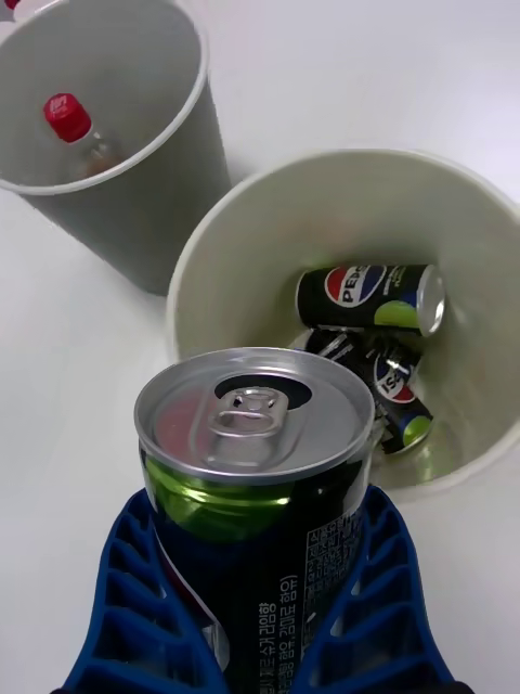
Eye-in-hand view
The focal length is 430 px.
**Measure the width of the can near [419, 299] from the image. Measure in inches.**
1.8 in

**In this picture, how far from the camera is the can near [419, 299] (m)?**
0.290 m

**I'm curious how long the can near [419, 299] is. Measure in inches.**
4.4 in

